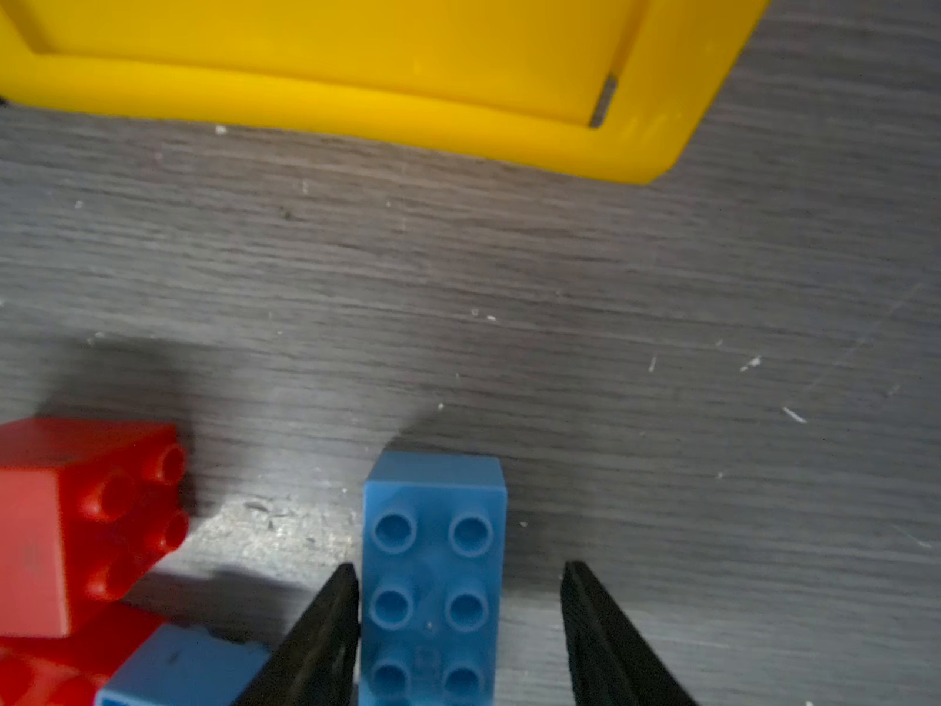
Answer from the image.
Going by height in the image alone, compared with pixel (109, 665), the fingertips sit higher.
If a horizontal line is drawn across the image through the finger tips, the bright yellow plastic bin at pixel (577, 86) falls above it.
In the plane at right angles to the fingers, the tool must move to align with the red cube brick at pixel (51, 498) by 0.08 m left and 0.03 m up.
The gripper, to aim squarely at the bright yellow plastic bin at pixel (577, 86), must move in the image up.
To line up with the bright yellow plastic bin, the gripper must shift right.
